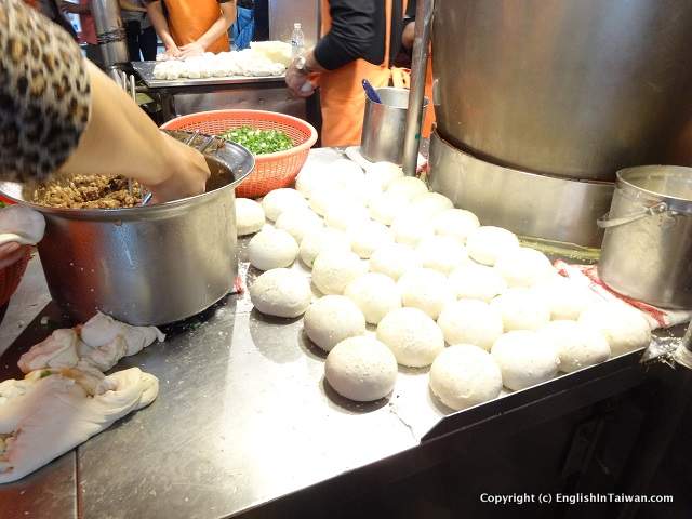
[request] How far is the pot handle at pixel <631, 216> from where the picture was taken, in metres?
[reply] 0.793 m
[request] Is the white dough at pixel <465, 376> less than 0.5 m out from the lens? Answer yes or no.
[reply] no
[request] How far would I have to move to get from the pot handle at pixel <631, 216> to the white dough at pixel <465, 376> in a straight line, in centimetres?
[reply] 30.4 cm
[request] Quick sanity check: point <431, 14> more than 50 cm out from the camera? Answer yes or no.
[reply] yes
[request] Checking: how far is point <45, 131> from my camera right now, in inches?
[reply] 20.3 in
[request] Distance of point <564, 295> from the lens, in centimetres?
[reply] 80.8 cm
